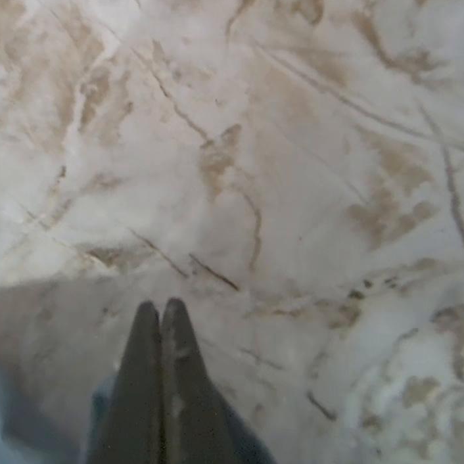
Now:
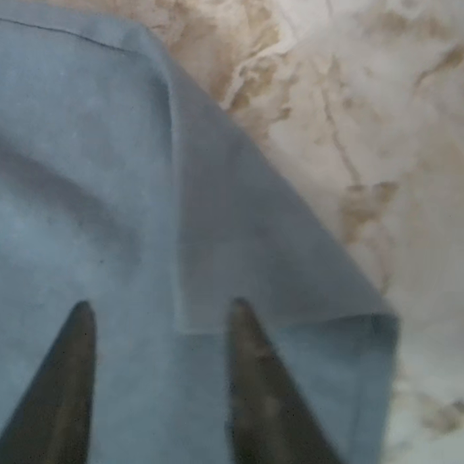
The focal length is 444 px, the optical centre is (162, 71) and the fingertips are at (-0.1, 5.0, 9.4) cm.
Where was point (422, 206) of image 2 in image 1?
[265, 133]
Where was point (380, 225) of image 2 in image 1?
[237, 167]
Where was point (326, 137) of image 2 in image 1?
[168, 111]
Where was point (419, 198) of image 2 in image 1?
[261, 127]
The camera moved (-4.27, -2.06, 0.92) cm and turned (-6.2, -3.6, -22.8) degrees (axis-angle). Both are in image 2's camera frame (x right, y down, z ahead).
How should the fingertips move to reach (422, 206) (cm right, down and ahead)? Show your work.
In image 1: (265, 133)
Lens distortion: small
Without the rotation = (265, 133) rotated by (6.2, 3.6, 22.8) degrees = (270, 127)
Shift in x = 270 − 422 = -152 px
Pixels from centre = 270 − 162 = 108 px
Depth = (focal length × move right − pixels from centre × move ahead) / shift = (444 × (-4.27) − 108 × 0.92) / (-152) = (-1895.88 − 99.36) / (-152) = -1995.24 / (-152) = 13.1 cm
Right of the camera ≈ 7.6 cm
Down from the camera ≈ 3.8 cm
From the fingertips = (right, down, depth) − fingertips = (7.6, 3.8, 13.1) − (-0.1, 5.0, 9.4) = (7.7, -1.2, 3.7) cm
Between the fingers? no
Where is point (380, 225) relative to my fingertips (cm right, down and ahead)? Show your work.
In image 1: (237, 167)
Lens distortion: small
Without the rotation = (237, 167) rotated by (6.2, 3.6, 22.8) degrees = (230, 146)
Shift in x = 230 − 380 = -150 px
Pixels from centre = 230 − 162 = 68 px
Depth = (focal length × move right − pixels from centre × move ahead) / shift = (444 × (-4.27) − 68 × 0.92) / (-150) = (-1895.88 − 62.56) / (-150) = -1958.44 / (-150) = 13.1 cm
Right of the camera ≈ 6.5 cm
Down from the camera ≈ 4.3 cm
From the fingertips = (right, down, depth) − fingertips = (6.5, 4.3, 13.1) − (-0.1, 5.0, 9.4) = (6.6, -0.7, 3.7) cm
Between the fingers? no
